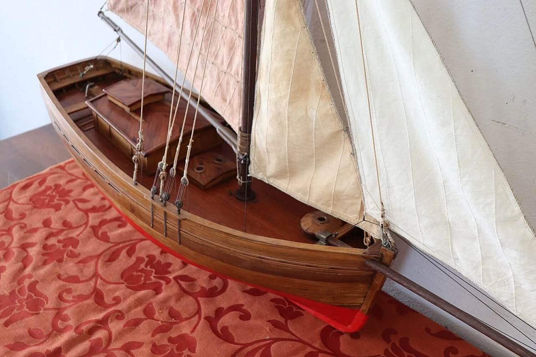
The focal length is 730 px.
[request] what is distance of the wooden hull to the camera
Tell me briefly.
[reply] About 0.924 meters.
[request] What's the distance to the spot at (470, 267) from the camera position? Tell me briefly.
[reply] 0.783 meters.
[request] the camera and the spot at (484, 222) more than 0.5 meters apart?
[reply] yes
